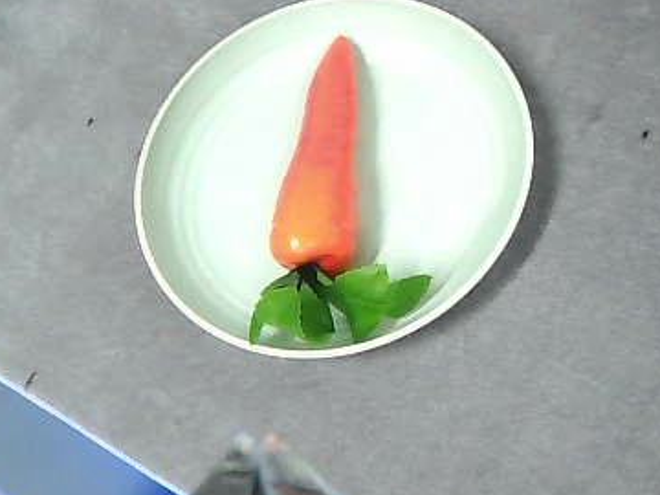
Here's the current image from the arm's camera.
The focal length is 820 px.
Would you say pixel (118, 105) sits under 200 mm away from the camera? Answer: No
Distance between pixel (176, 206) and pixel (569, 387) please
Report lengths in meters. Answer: Roughly 0.216 m
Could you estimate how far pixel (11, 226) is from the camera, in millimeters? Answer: Roughly 473 mm
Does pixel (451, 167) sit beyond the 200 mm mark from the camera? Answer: Yes
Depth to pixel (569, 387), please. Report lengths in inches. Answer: Roughly 14.6 in
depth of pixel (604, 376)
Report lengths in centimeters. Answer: Roughly 36.9 cm
